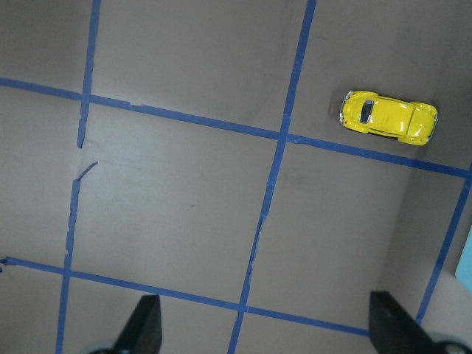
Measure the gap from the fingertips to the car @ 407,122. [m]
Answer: 0.305 meters
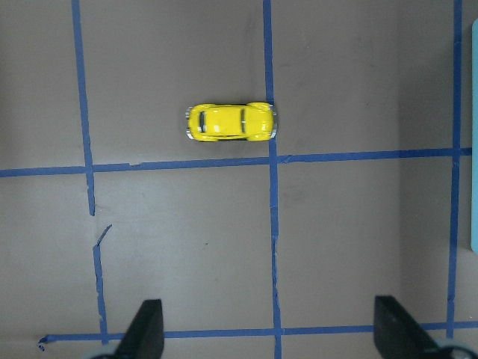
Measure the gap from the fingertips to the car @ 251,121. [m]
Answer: 0.298 meters
